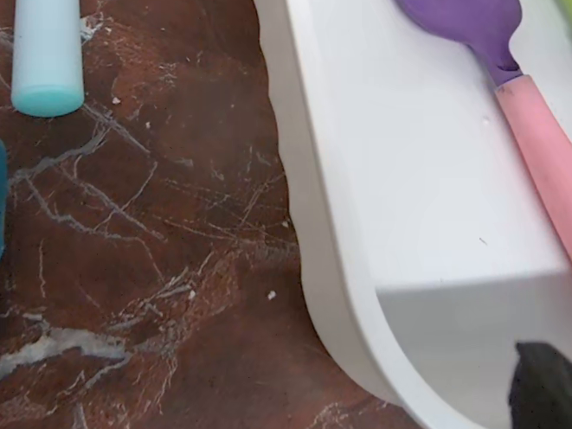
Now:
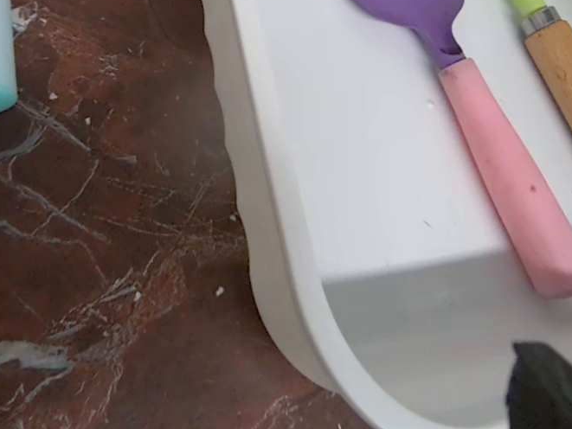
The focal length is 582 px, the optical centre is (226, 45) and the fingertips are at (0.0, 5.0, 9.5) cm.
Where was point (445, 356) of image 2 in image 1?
[498, 373]
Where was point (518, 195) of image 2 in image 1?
out of view
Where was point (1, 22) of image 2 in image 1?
[70, 29]
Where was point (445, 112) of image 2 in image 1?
[502, 129]
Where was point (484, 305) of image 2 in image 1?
[542, 326]
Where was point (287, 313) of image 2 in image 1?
[339, 314]
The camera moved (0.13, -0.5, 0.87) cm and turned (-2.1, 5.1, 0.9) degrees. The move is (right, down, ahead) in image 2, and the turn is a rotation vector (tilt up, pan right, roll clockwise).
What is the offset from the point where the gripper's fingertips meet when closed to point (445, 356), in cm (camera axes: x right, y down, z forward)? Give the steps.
In image 1: (498, 373)
Lens distortion: small
Without the rotation = (498, 373) rotated by (2.1, -5.1, -0.9) degrees = (437, 331)
Shift in y = 331 - 356 = -25 px
Pixels from centre = 331 - 45 = 286 px
Depth = (focal length · move down - pixels from centre · move ahead) / shift = (582 · (-0.5) - 286 · 0.87) / (-25) = (-291 - 248.82) / (-25) = -539.82 / (-25) = 21.6 cm
Right of the camera ≈ 8.1 cm
Down from the camera ≈ 10.8 cm
Offset = (right, down, depth) - fingertips = (8.1, 10.8, 21.6) - (0.0, 5.0, 9.5) = (8.1, 5.8, 12.1) cm
Would the fingertips close on that exact spot? no
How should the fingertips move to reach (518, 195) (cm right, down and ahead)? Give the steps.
In image 1: out of view, so can't triangulate
Estimated depth ≈ 25.1 cm
Right of the camera ≈ 12.6 cm
Down from the camera ≈ 6.0 cm
Offset = (right, down, depth) - fingertips = (12.6, 6.0, 25.1) - (0.0, 5.0, 9.5) = (12.6, 1.0, 15.6) cm
Would the fingertips close on that exact spot? no
